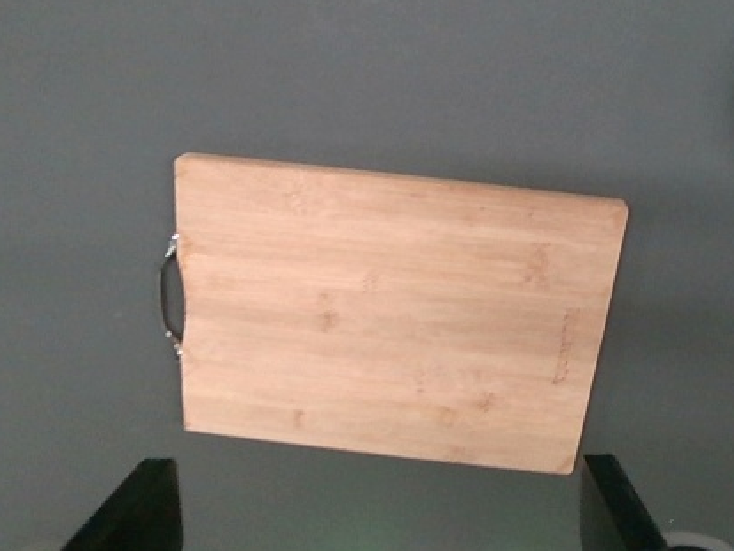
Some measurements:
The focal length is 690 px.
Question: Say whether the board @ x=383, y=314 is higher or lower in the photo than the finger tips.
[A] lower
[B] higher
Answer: B

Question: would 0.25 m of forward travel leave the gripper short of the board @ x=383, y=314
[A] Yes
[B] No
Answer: A

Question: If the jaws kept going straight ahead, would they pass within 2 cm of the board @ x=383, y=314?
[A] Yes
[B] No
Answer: B

